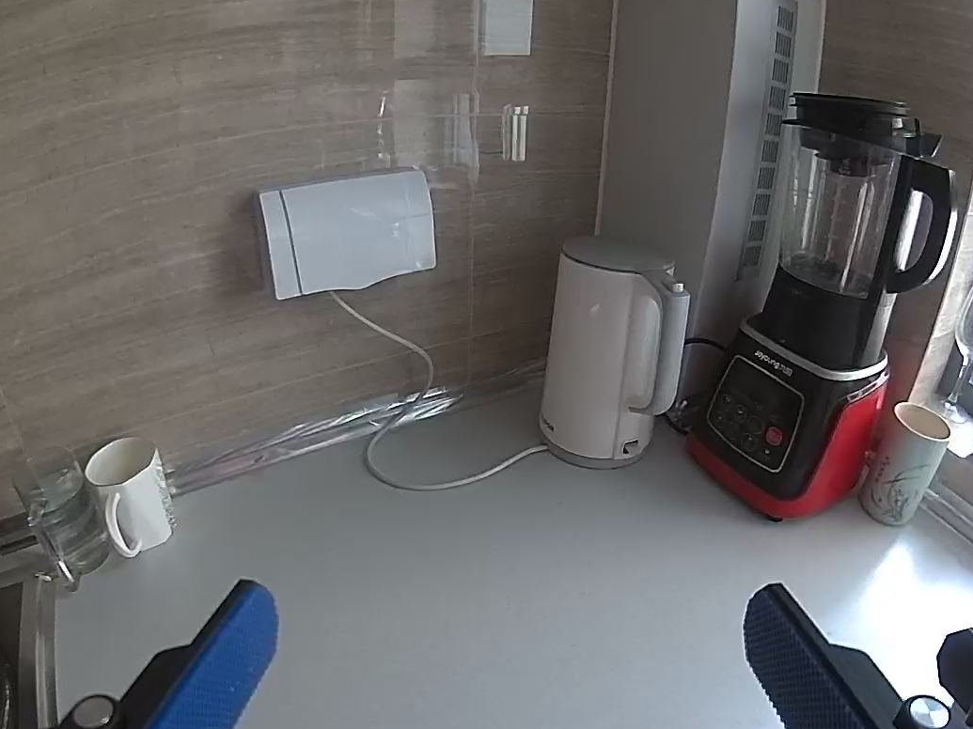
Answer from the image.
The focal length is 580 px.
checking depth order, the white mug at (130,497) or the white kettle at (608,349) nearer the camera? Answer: The white mug.
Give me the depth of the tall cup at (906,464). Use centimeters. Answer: 57.1 centimeters.
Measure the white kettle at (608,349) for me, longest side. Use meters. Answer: 0.264 meters.
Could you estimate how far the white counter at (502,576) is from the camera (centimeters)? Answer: 55.2 centimeters.
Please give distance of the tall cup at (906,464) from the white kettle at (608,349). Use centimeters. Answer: 38.8 centimeters.
